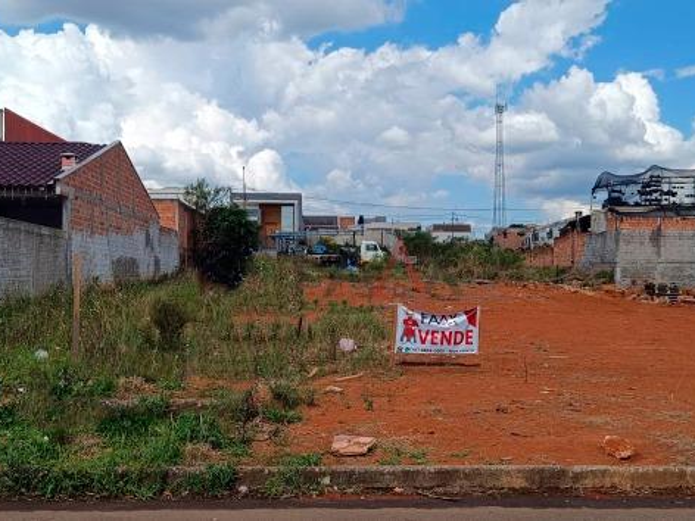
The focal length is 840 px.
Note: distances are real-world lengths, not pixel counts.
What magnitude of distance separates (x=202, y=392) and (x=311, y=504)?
12.3 ft

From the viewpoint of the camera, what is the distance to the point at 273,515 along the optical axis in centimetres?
557

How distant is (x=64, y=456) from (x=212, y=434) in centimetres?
118

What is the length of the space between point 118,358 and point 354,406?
3376 millimetres

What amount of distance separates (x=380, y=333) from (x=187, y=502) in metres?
9.16

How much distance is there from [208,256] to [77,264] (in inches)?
845

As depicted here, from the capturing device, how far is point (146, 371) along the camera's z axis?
10135 mm

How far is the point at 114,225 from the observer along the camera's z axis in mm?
25092

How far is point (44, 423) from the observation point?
24.4 ft

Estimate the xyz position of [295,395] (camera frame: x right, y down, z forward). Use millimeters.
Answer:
(-548, 1421, 8849)

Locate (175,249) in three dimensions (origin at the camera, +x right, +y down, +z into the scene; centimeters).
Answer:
(-718, -46, 3538)

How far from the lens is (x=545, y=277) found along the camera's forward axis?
146 ft

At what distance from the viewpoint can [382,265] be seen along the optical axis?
45.8 meters

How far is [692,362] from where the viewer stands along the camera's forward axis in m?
12.9

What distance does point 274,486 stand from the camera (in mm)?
6116

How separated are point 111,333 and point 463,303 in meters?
16.6

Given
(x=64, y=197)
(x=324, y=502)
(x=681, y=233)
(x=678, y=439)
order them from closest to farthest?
(x=324, y=502) → (x=678, y=439) → (x=64, y=197) → (x=681, y=233)

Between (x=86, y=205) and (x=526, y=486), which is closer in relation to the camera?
(x=526, y=486)

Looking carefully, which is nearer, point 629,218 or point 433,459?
point 433,459

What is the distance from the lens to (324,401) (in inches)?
357

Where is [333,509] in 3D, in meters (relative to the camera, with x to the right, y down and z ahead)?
(-0.09, 1.70, 5.71)

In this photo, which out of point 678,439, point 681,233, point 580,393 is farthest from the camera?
point 681,233

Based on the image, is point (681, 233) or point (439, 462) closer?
point (439, 462)
